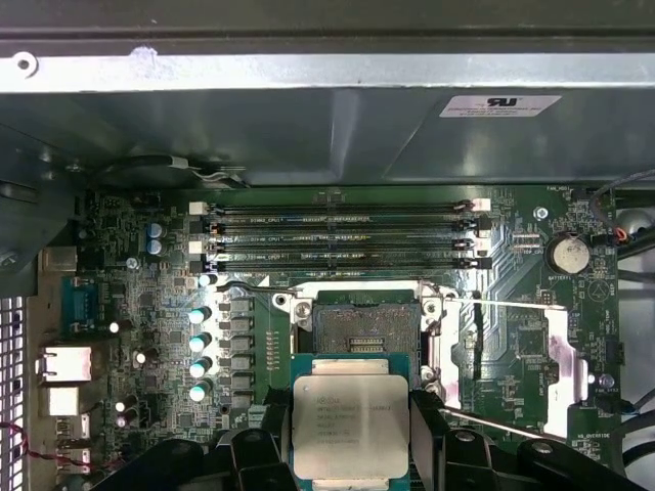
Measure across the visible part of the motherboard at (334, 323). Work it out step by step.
Physical size ~ 30.6 cm
Endpoints: (61, 323), (617, 323)
Size in the image = 617 - 61 = 556 px
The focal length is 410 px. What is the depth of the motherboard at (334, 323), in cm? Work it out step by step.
Depth = focal length * physical size / size in the image = 410 * 30.6 / 556 = 22.6 cm
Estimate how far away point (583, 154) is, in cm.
17.0
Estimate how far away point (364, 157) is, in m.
0.173
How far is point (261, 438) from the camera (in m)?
0.110
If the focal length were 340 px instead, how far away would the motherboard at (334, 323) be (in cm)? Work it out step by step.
Depth = focal length * physical size / size in the image = 340 * 30.6 / 556 = 18.7 cm
